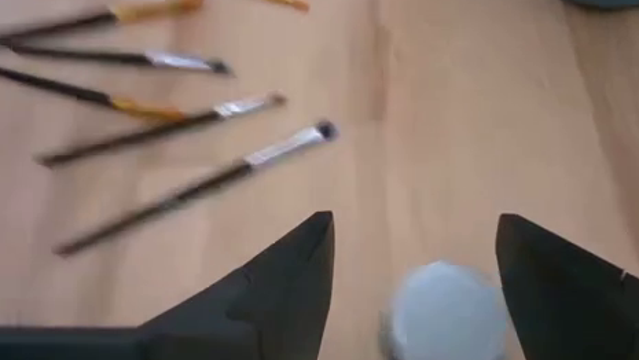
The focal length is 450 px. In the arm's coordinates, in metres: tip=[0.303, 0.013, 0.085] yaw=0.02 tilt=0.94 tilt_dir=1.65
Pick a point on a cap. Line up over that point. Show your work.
Cap: at (447, 327)
Spot straight below the gripper: (425, 348)
Gap right in the picture: about 0.010 m
Gap up in the picture: about 0.008 m
Picture right, in the arm's axes = (cos(yaw), sin(yaw)) = (cos(0.02), sin(0.02)) = (1.000, 0.020)
Picture up, in the arm's axes = (-sin(yaw), cos(yaw)) = (-0.020, 1.000)
Move = gap right * picture right + gap up * picture up = 0.010 * (1.000, 0.020) + 0.008 * (-0.020, 1.000) = (0.010, 0.008) m
Target = tip + move = (0.303, 0.013) + (0.010, 0.008) = (0.313, 0.021) m
Distance to move = sqrt(0.010^2 + 0.008^2) = 0.013 m
Lined up already (within 0.02 m)? 0.013 < 0.02, so yes
